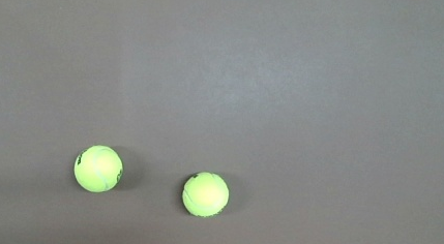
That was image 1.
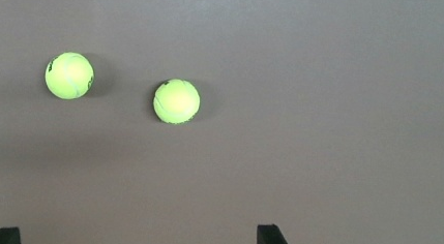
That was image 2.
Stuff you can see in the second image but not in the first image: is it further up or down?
down
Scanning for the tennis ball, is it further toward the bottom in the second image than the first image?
no
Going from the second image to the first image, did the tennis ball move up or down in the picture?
down
